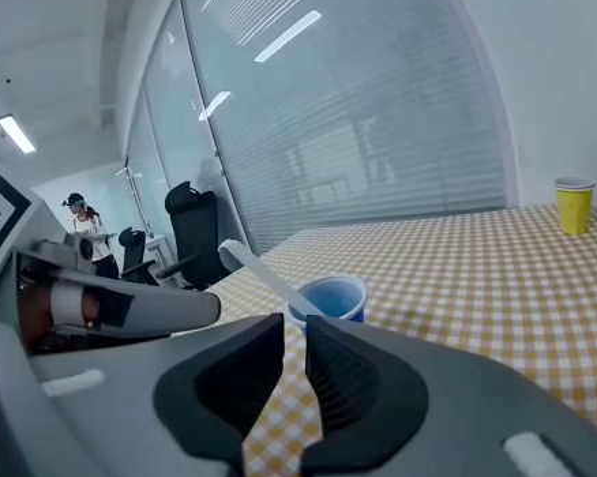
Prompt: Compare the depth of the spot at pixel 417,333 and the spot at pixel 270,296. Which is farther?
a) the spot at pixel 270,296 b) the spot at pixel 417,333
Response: a)

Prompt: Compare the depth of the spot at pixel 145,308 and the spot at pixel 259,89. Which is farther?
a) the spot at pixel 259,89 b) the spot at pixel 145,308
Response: a)

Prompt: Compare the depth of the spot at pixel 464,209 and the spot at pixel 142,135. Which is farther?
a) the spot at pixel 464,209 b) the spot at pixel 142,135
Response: b)

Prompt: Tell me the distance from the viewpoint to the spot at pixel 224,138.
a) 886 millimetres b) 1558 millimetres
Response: a)

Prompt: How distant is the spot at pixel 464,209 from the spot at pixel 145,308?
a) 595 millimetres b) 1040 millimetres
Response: a)

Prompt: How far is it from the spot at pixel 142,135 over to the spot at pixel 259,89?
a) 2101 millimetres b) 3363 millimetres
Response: a)

